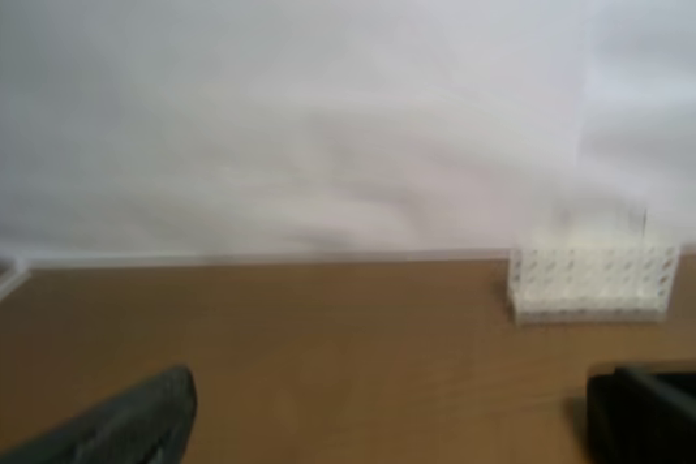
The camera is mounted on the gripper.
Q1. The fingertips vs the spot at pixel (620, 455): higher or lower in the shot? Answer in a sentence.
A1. The fingertips are higher in the shot.

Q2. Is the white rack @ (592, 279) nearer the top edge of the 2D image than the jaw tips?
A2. Yes.

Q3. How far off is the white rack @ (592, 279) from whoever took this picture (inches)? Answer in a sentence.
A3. Its depth is about 18.7 inches.

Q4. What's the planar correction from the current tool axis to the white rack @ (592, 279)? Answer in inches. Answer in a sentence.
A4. Move the gripper 7.8 inches right and 7.2 inches down.

